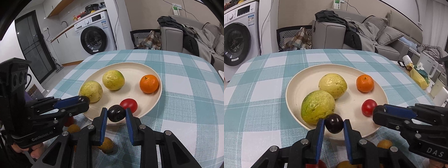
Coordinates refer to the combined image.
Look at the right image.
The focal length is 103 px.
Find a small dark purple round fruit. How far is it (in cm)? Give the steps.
Location: (333, 125)
Opposite edges: (328, 114), (339, 132)
Apparent span = √((339 − 328)² + (132 − 114)²) = 21 px
Physical span ≈ 2.5 cm
Distance = focal length × physical span ÷ apparent span = 103 × 2.5 ÷ 21 = 12.3 cm
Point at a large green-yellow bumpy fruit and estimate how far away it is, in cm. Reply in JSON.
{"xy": [317, 107], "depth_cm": 12.8}
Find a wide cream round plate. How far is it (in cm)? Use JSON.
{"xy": [296, 90], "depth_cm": 19.3}
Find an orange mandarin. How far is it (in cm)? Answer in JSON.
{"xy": [365, 83], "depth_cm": 20.8}
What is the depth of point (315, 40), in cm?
106.5
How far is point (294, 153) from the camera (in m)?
0.063
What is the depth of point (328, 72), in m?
0.251
